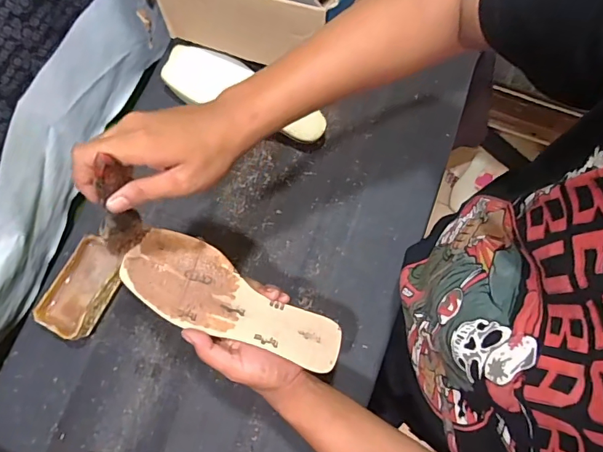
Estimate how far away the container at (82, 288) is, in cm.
58.9
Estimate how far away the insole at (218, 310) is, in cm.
47.9
